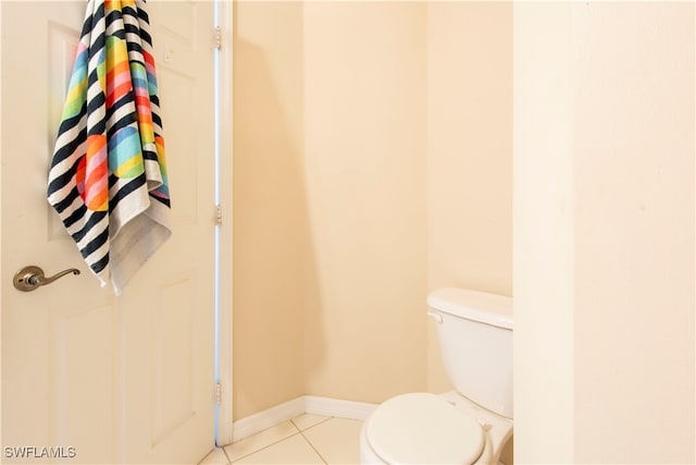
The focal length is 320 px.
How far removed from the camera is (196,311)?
128 cm

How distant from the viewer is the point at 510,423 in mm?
1026

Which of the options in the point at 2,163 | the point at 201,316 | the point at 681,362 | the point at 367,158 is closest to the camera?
the point at 681,362

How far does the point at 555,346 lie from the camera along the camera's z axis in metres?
0.44

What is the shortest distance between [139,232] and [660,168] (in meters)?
1.17

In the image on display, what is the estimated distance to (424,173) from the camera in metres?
1.53

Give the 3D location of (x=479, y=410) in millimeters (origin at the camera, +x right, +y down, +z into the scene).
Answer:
(451, 610, 1100)

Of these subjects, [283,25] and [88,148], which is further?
[283,25]

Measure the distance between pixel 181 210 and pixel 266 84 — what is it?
72 cm

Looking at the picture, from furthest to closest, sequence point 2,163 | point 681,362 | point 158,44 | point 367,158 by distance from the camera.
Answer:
point 367,158, point 158,44, point 2,163, point 681,362

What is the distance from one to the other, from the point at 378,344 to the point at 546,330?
120 cm

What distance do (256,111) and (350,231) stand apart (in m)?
0.71

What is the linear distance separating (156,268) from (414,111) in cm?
128

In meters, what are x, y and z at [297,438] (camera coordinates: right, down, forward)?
(-0.23, 0.93, 1.45)

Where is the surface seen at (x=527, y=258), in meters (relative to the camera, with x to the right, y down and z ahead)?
(0.29, 0.04, 0.52)

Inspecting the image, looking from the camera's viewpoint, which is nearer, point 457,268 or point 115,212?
point 115,212

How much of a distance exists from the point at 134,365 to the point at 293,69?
4.60 feet

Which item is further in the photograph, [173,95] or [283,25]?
[283,25]

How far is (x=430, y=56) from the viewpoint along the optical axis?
1.51 m

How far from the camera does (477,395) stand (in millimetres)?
1099

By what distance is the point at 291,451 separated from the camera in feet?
4.48

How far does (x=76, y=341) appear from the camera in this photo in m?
0.88

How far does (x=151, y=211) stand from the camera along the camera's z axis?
38.4 inches
